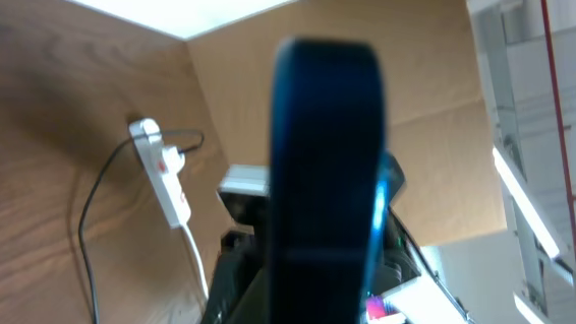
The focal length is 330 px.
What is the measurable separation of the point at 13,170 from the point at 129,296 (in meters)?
0.228

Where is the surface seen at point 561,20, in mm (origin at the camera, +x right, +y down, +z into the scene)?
(2095, -1085, 2468)

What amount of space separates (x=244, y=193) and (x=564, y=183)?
140.77 inches

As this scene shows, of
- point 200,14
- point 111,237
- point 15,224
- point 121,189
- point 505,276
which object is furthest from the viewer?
point 505,276

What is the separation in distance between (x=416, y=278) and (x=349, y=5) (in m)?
0.783

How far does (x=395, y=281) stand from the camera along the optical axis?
30.5 cm

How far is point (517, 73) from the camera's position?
2.751 meters

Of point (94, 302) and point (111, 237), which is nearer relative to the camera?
point (94, 302)

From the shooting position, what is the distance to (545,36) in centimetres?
253.8

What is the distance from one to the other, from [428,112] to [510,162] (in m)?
2.579

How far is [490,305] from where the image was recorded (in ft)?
11.630

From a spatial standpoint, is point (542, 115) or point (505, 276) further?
point (505, 276)

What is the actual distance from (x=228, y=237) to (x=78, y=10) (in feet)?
1.681

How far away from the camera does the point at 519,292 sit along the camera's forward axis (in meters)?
3.466

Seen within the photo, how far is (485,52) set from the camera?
3151 millimetres

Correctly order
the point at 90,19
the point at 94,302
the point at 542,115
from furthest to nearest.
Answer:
1. the point at 542,115
2. the point at 90,19
3. the point at 94,302

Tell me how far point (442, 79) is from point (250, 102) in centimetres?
54.6

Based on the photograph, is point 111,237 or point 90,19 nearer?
point 111,237

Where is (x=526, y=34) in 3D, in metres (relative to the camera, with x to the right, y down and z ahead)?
(2.025, -1.088, 2.737)

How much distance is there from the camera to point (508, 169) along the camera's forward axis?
289.0cm

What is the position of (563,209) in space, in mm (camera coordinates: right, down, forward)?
(2472, 429, 2853)

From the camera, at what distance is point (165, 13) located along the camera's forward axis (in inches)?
28.91

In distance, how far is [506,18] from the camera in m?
2.932
